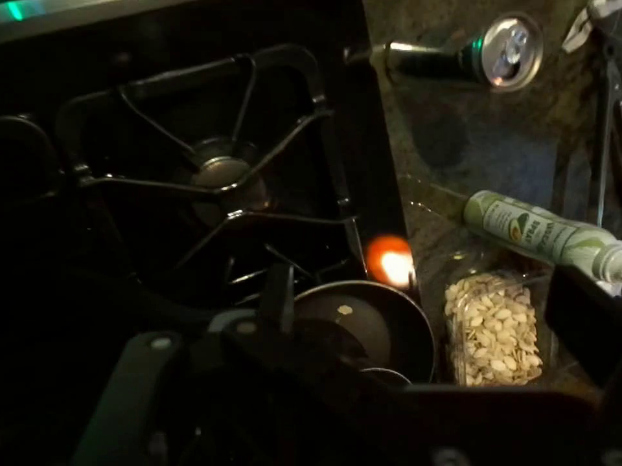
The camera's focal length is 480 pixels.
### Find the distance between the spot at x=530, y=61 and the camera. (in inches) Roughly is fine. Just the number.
14

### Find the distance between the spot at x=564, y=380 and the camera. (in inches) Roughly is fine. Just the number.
24

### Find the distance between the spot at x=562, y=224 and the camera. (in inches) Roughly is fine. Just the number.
18

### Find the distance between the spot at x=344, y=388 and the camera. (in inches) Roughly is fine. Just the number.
3

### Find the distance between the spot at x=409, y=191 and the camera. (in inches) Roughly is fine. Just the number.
21

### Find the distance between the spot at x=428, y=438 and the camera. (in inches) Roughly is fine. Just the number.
3

